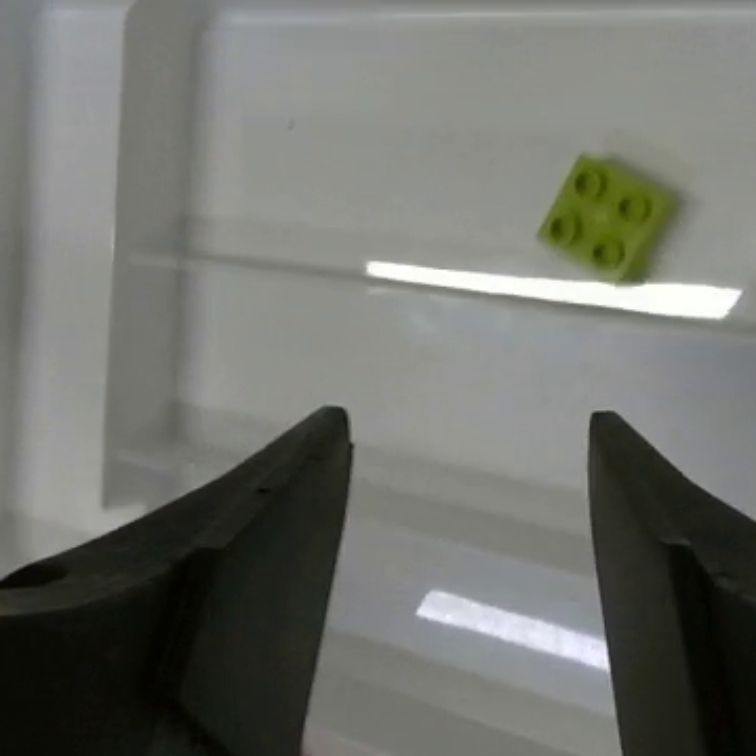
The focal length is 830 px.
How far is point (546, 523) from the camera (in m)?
0.293
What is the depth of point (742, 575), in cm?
7.6
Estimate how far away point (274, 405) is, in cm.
33.6
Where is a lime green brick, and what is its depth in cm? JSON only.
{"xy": [609, 217], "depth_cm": 25.7}
